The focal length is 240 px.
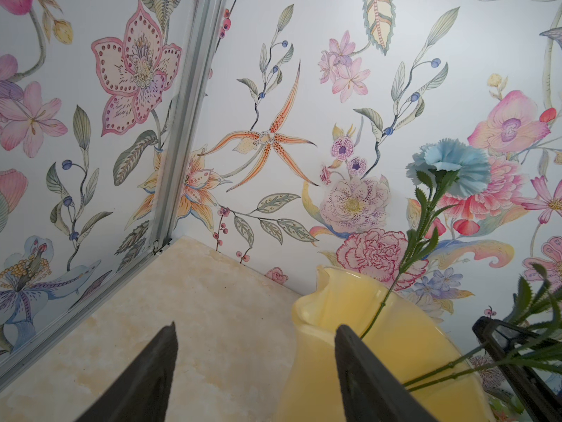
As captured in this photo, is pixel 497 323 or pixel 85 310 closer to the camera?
pixel 497 323

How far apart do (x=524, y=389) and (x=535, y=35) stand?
419 mm

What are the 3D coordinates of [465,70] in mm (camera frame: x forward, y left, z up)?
(375, -270, 195)

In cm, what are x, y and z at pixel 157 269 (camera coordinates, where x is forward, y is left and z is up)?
(42.2, 23.2, -10.3)

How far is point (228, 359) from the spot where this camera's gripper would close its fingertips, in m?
0.30

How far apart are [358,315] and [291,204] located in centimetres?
26.4

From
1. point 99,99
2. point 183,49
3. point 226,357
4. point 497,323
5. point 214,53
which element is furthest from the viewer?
point 214,53

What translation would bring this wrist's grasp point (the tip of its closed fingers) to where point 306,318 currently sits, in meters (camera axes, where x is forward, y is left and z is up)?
(0.077, -0.027, -0.023)

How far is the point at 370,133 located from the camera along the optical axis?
418 millimetres

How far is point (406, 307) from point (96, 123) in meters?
0.39

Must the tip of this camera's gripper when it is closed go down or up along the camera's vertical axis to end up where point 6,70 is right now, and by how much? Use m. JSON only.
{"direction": "up", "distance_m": 0.160}

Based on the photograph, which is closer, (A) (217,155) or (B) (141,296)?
(B) (141,296)

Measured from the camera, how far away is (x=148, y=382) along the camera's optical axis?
0.225 feet

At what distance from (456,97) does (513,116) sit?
0.08m

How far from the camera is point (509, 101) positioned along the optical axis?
15.01 inches

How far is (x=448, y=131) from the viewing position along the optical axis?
0.40m

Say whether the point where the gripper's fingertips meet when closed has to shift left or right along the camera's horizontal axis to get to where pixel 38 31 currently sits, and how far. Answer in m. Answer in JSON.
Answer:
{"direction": "left", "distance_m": 0.206}

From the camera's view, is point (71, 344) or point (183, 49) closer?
point (71, 344)

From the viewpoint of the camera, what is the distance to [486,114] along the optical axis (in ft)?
1.28

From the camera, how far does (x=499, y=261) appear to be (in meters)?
0.46

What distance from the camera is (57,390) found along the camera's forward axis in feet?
0.77

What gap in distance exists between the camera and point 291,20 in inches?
15.01

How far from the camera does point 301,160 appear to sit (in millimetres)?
448

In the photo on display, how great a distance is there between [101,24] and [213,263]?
1.311ft

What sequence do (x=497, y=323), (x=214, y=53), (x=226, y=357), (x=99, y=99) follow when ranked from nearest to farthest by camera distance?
(x=497, y=323), (x=99, y=99), (x=226, y=357), (x=214, y=53)

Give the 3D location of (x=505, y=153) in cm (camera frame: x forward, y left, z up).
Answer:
(40.4, -34.6, 8.4)

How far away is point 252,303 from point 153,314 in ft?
0.58
